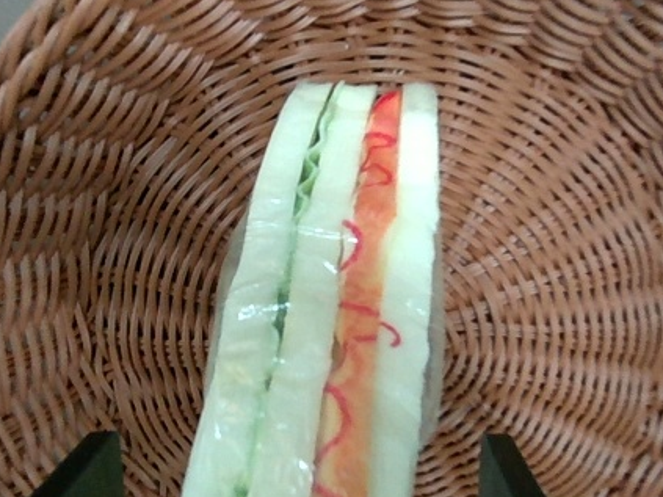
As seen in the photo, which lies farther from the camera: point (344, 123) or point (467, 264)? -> point (467, 264)
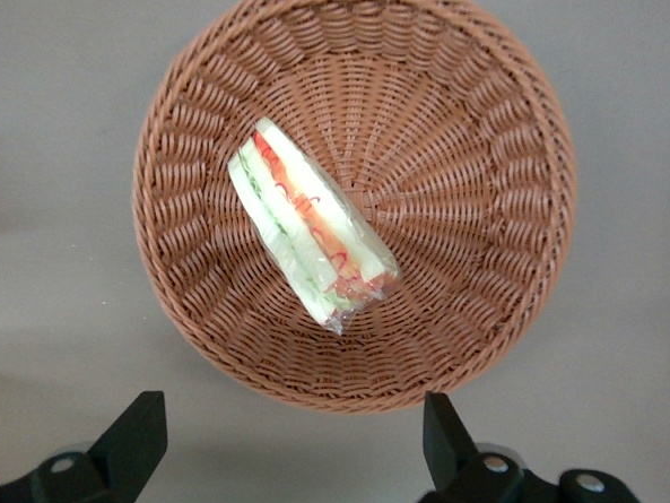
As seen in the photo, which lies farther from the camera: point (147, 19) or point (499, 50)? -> point (147, 19)
